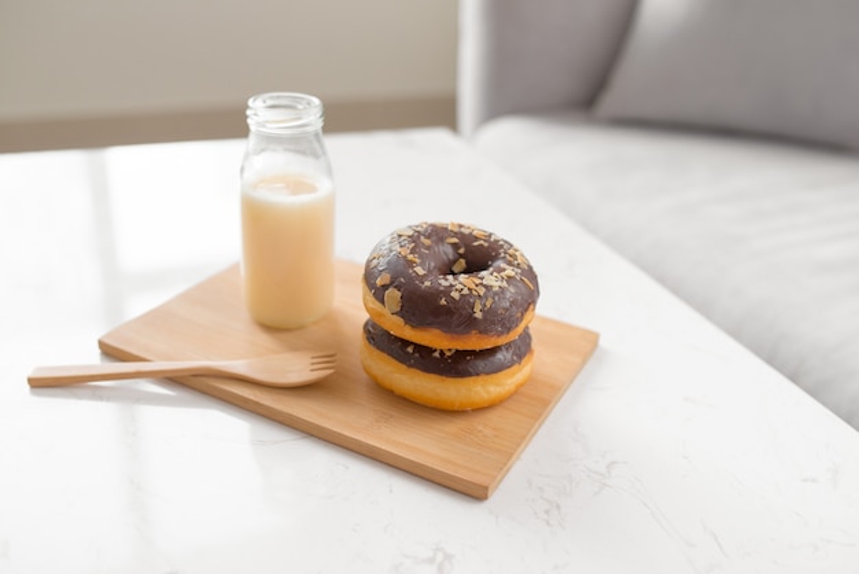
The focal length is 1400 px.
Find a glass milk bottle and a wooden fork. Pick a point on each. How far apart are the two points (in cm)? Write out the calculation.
Glass milk bottle: at (286, 210), depth ≈ 73.9 cm
Wooden fork: at (236, 368), depth ≈ 70.6 cm
Gap in the image plane ≈ 8.4 cm
Depth gap = 73.9 − 70.6 = 3.3 cm
Distance = √(gap in the image plane² + depth gap²) = √(8.4² + 3.3²) = 9.0 cm
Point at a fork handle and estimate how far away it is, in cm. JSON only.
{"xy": [113, 372], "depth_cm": 70.2}
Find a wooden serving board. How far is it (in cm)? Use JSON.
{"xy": [350, 389], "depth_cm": 70.8}
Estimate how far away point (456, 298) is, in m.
0.669
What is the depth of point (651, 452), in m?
0.686
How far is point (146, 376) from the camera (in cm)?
70.8
